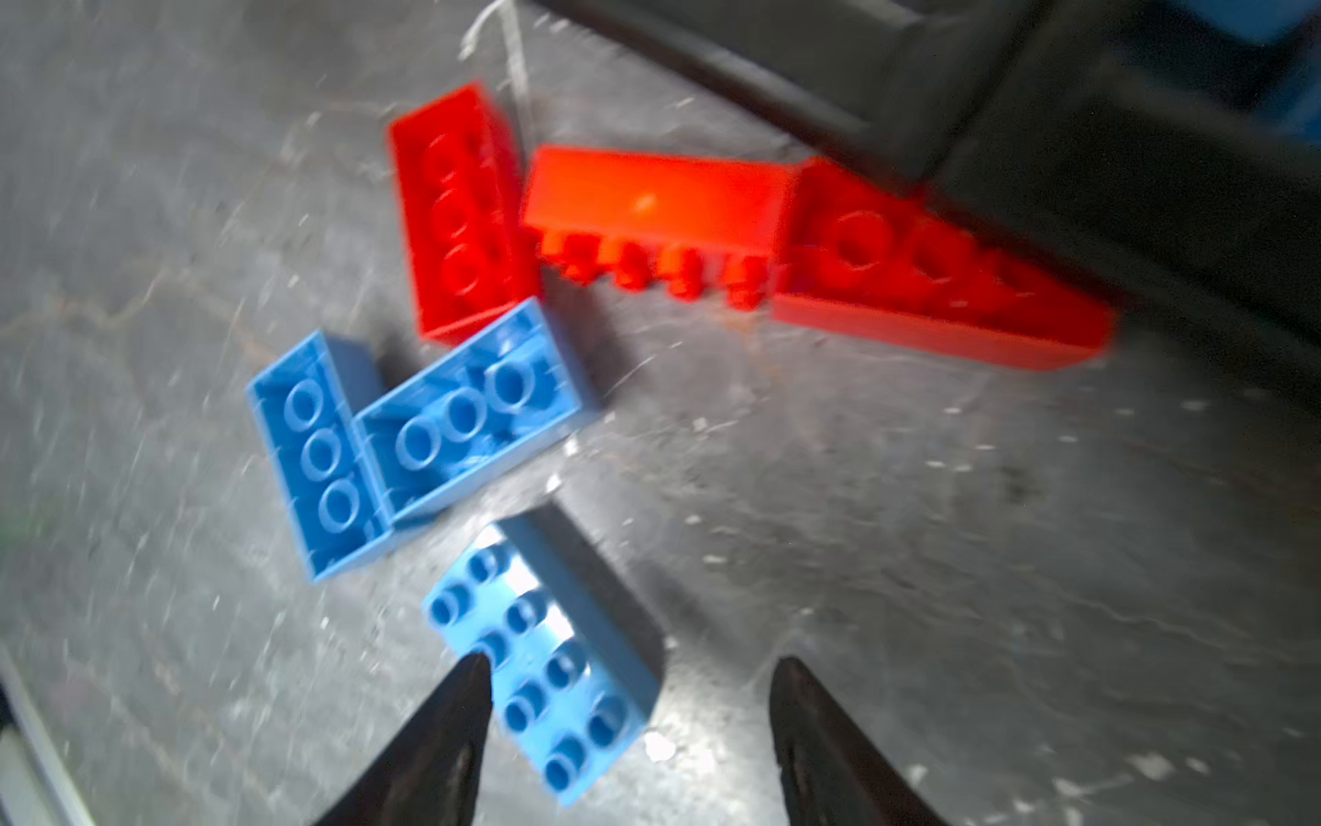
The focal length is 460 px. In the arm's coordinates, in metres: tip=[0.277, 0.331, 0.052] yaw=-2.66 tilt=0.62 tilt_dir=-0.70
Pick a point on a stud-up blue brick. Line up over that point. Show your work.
Stud-up blue brick: pixel (550, 672)
Spot straight below the gripper: (663, 613)
Offset right in the image ≈ -0.026 m
Offset up in the image ≈ -0.009 m
Image right, in the arm's axes = (cos(yaw), sin(yaw)) = (cos(-2.66), sin(-2.66)) = (-0.886, -0.463)
Image up, in the arm's axes = (-sin(yaw), cos(yaw)) = (0.463, -0.886)
Move = offset right · image right + offset up · image up = -0.026 · (-0.886, -0.463) + (-0.009) · (0.463, -0.886) = (0.019, 0.020) m
Goal = tip + move = (0.277, 0.331) + (0.019, 0.020) = (0.296, 0.351) m
Distance to move = √(0.019² + 0.020²) = 0.028 m
Lined up to begin with (within 0.02 m)? 0.028 ≥ 0.02, so no
